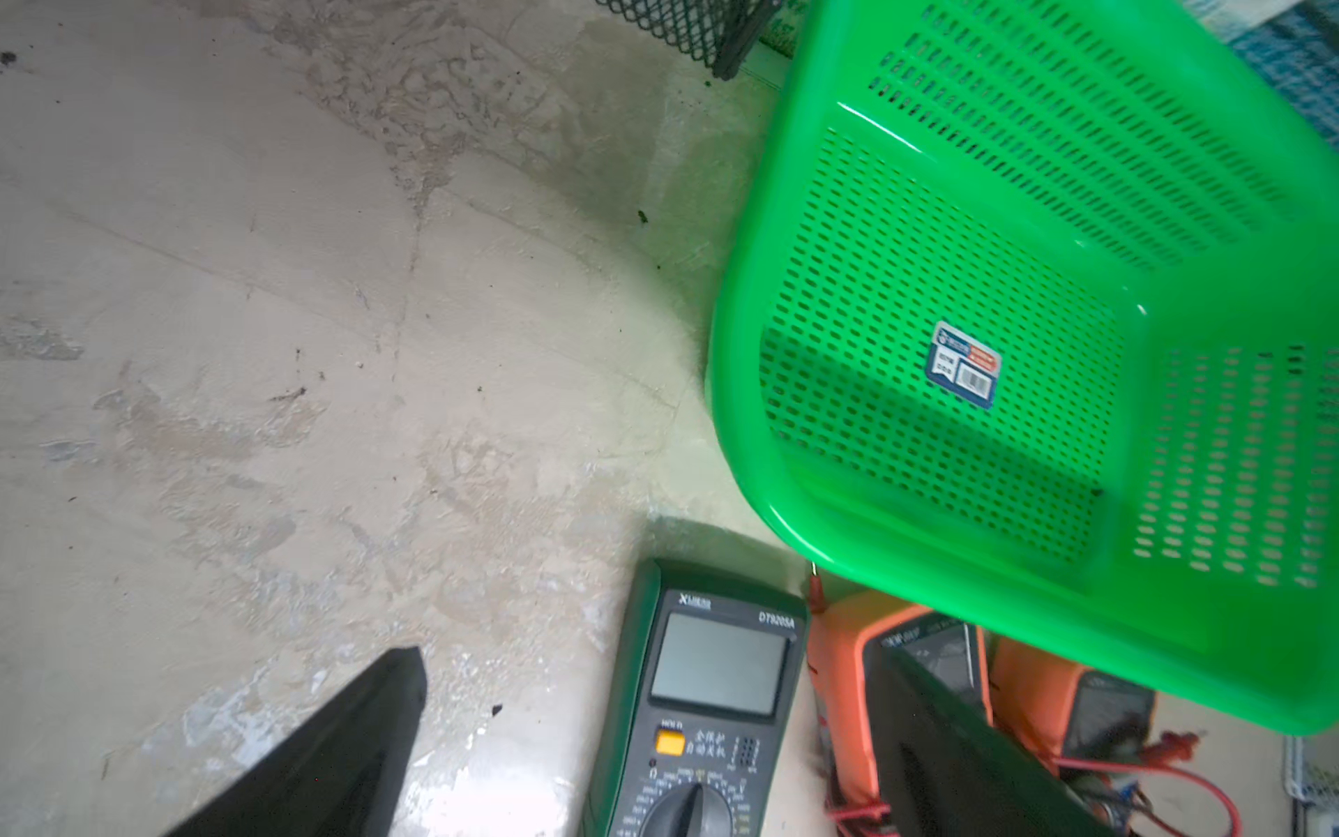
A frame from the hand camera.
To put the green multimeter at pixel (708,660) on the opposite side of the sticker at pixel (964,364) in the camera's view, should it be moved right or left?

Right

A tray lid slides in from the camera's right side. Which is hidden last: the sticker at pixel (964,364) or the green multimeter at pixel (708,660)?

The green multimeter

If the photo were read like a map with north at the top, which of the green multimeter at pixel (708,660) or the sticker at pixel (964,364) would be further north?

The sticker

